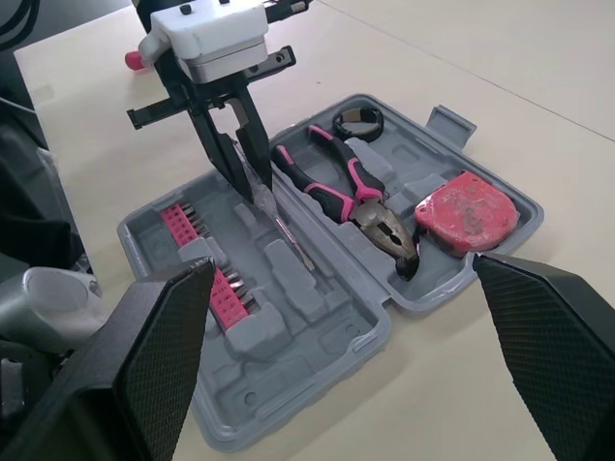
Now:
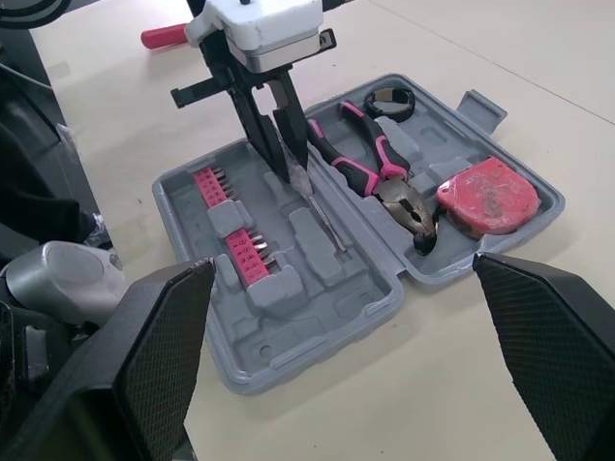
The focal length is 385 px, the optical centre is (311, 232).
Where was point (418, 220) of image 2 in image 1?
[399, 243]
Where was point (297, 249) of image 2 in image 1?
[276, 284]
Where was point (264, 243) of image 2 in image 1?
[241, 281]
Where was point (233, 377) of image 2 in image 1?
[217, 434]
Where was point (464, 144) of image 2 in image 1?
[437, 160]
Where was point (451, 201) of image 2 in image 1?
[430, 221]
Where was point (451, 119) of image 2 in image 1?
[422, 136]
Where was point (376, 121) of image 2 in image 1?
[346, 143]
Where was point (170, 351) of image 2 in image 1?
on the gripper
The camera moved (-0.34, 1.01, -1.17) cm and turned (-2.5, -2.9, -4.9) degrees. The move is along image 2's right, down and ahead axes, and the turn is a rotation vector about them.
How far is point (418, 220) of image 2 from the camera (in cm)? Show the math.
In image 1: (399, 243)
Lens distortion: small
Without the rotation = (399, 243) rotated by (2.5, 2.9, 4.9) degrees = (419, 235)
Disparity in y = 235 - 220 = 15 px
Pixels from centre = 235 - 232 = 3 px
Depth = (focal length · move down - pixels from centre · move ahead) / disparity = (385 · 1.01 - 3 · (-1.17)) / 15 = (388.85 - (-3.51)) / 15 = 392.36 / 15 = 26.2 cm
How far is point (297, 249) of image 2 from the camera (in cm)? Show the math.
In image 1: (276, 284)
Lens distortion: small
Without the rotation = (276, 284) rotated by (2.5, 2.9, 4.9) degrees = (292, 265)
Disparity in y = 265 - 249 = 16 px
Pixels from centre = 265 - 232 = 33 px
Depth = (focal length · move down - pixels from centre · move ahead) / disparity = (385 · 1.01 - 33 · (-1.17)) / 16 = (388.85 - (-38.61)) / 16 = 427.46 / 16 = 26.7 cm
